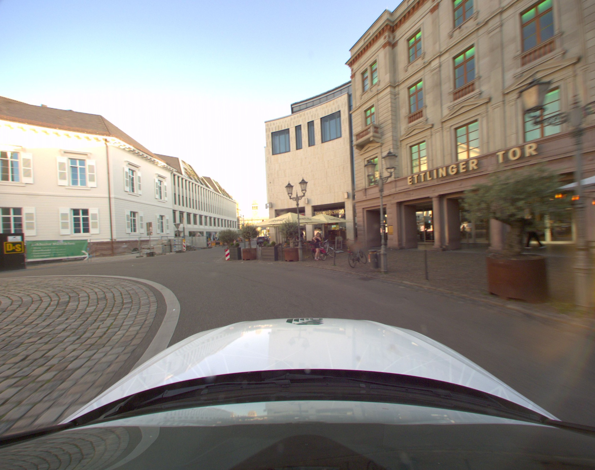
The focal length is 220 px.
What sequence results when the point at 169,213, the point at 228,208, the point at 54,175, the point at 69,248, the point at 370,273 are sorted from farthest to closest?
the point at 228,208 > the point at 169,213 > the point at 54,175 > the point at 69,248 > the point at 370,273

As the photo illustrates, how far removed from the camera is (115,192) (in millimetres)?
25243

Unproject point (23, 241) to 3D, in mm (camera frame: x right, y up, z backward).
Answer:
(-19470, -538, -15604)

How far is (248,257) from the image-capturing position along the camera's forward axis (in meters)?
14.7

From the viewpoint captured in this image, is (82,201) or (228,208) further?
(228,208)

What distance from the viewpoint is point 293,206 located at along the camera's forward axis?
23857 millimetres

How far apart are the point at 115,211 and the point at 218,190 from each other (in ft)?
128

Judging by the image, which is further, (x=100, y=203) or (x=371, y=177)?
(x=100, y=203)

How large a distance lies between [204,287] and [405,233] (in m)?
13.9

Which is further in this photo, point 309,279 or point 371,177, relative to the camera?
point 371,177

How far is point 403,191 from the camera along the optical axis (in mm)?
15211

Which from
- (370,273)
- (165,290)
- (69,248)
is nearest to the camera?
(165,290)

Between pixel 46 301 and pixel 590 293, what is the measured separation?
40.7 feet

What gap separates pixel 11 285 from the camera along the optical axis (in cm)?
782

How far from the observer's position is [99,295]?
603 cm

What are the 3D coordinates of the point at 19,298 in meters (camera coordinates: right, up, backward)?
(-7.41, -1.68, -5.84)

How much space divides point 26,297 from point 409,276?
11.1 meters

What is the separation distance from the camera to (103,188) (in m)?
24.6

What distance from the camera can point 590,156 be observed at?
830 centimetres

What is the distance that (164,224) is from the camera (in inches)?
1348

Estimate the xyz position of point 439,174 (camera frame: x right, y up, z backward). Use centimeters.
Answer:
(811, 345, -1311)

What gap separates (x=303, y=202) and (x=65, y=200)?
24.6 m

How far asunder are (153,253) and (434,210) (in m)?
24.1
